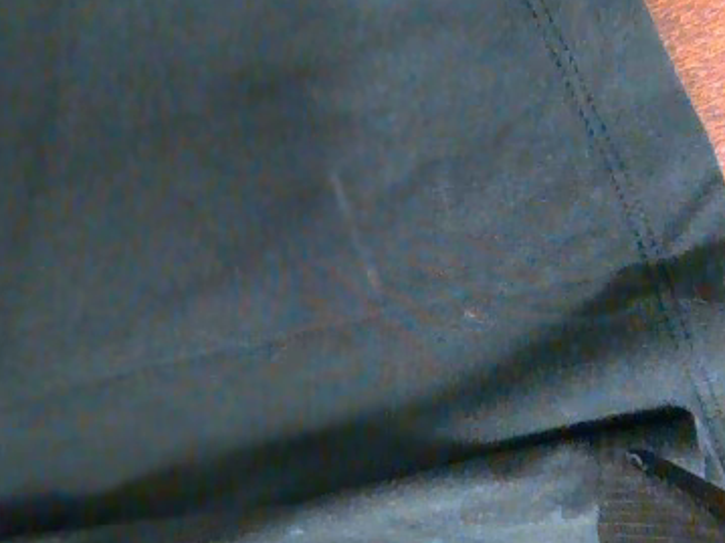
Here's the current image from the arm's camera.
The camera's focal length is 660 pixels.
(1) gripper pushed 0.3 m where it points... still short of the cloth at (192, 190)?
Solution: No.
(2) Determine the left-right offset of the cloth from the fingertips.
Solution: Roughly 0.036 m left for the cloth.
